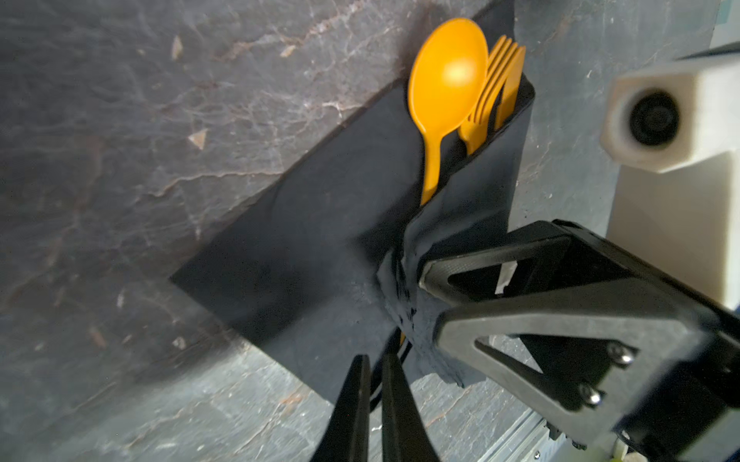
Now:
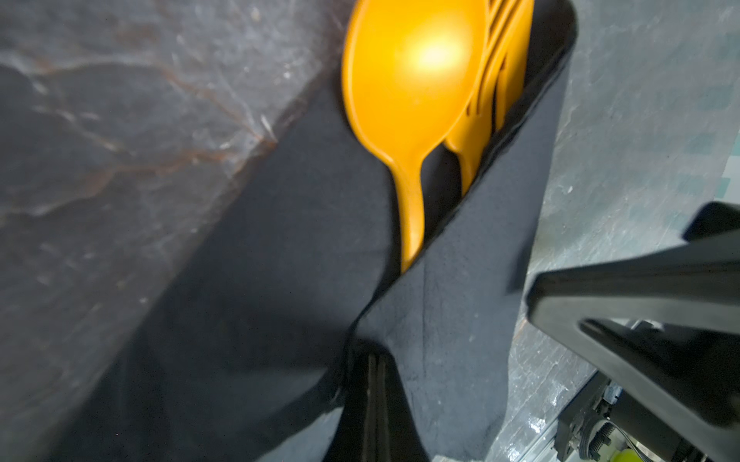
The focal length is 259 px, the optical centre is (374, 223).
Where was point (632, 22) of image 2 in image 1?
[585, 93]
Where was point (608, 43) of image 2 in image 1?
[570, 105]
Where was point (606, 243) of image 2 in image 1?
hidden
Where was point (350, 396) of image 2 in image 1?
on the gripper
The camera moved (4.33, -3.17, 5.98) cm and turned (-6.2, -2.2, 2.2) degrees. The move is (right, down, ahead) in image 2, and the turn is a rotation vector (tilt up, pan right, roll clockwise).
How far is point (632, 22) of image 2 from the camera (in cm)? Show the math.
Match in image 1: (585, 93)
Lens distortion: small, but non-square pixels can throw off triangulation
Depth ≈ 13.1 cm
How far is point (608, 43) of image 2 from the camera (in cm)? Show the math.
Match in image 1: (570, 105)
Lens distortion: small, but non-square pixels can throw off triangulation
Depth ≈ 12.5 cm
